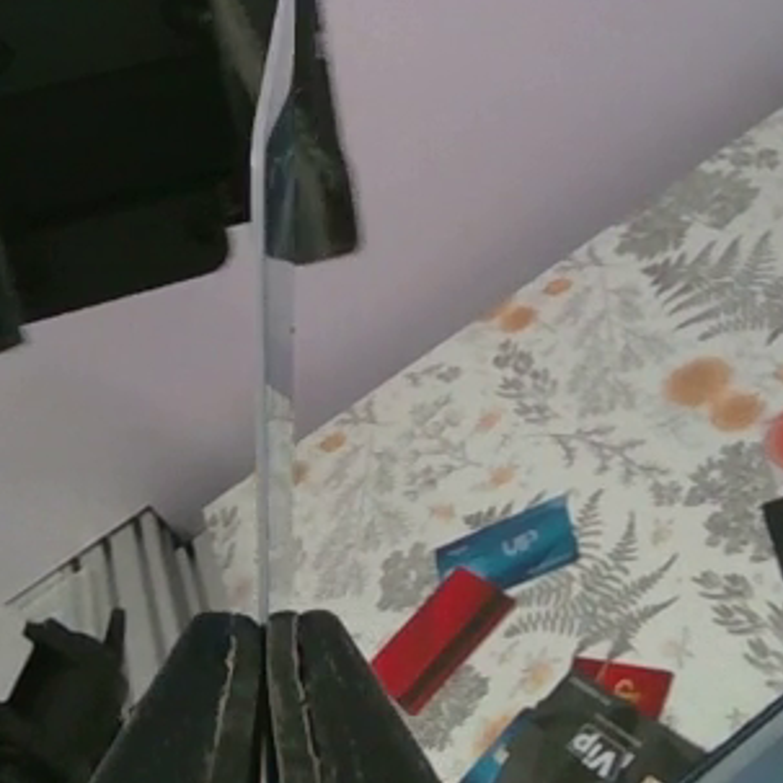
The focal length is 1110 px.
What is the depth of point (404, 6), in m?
0.80
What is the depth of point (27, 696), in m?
0.54
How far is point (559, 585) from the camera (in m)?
0.60
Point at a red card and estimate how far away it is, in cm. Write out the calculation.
Position in the image: (636, 686)
Opposite edges: (575, 666), (668, 697)
Size in the image = sqrt((668 - 575)^2 + (697 - 666)^2) = 98 px
Physical size: about 4.6 cm
Depth = focal length * physical size / size in the image = 1110 * 4.6 / 98 = 52.1 cm
